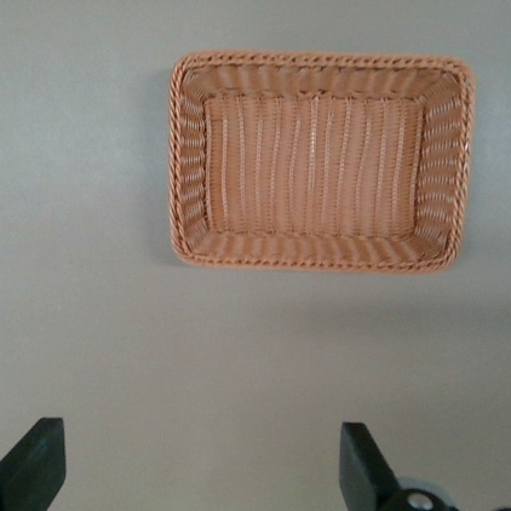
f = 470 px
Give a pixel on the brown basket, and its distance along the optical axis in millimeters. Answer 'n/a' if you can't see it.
(320, 62), 522 mm
